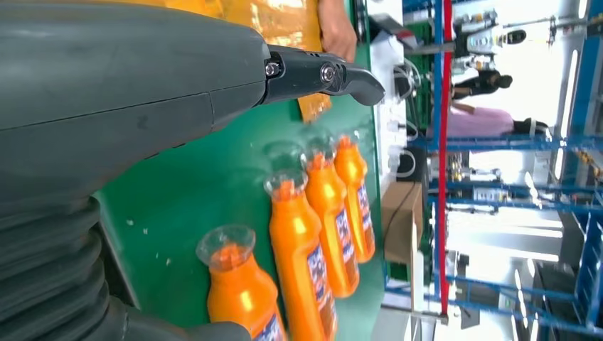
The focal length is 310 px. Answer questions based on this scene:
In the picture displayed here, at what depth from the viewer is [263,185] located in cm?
42.9

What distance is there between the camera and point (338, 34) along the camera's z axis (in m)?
0.547
